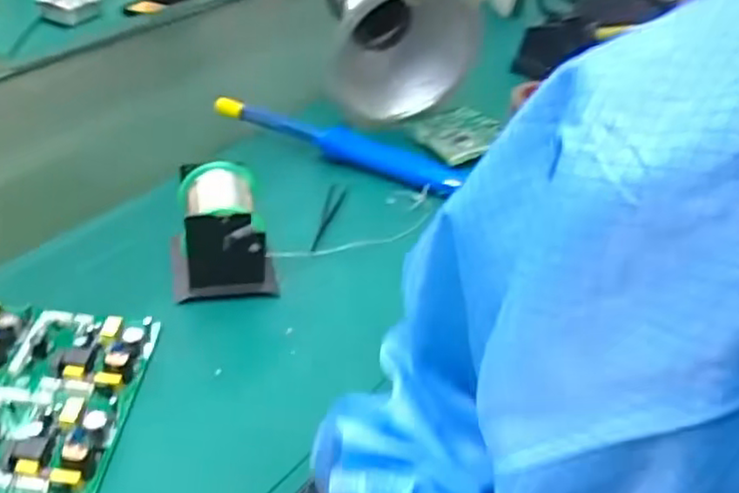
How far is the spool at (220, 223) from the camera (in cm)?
58.2
